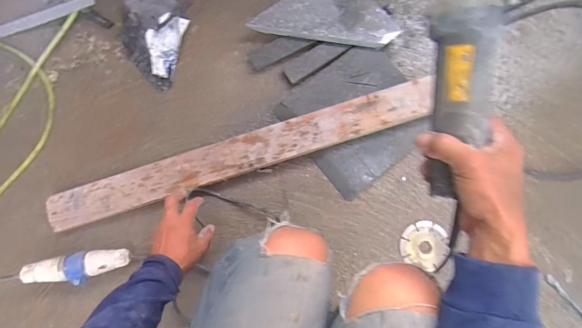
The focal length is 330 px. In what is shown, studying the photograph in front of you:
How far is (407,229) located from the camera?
0.691 m

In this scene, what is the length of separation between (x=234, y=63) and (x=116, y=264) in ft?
1.651

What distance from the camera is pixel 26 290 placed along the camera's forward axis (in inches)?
26.20

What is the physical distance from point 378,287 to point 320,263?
0.092 metres

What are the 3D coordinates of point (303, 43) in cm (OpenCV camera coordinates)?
(2.8, -27.9, 75.3)

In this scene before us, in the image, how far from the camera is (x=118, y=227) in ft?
2.294

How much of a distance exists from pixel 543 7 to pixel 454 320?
0.860 m

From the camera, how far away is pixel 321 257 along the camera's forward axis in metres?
0.436

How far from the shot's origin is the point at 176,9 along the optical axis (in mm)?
790

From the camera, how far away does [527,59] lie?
767mm

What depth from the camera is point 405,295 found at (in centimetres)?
33.5

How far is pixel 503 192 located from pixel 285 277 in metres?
0.256

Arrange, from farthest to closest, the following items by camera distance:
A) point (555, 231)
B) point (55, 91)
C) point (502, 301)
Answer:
point (55, 91) → point (555, 231) → point (502, 301)

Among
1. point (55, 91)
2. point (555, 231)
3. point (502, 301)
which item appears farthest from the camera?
point (55, 91)

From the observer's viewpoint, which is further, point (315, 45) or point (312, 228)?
point (315, 45)

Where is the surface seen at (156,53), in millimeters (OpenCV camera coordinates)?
(-319, -264, 774)

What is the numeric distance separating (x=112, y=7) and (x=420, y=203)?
85.4 centimetres

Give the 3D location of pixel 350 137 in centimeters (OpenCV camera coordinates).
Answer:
(12.7, -5.6, 68.7)

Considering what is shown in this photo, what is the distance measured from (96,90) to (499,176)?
2.649ft

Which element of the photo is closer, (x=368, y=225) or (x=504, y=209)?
(x=504, y=209)

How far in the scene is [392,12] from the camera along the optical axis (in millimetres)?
786

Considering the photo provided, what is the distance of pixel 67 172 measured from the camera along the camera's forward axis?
72.7 cm

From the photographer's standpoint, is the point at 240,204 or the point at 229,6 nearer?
the point at 240,204
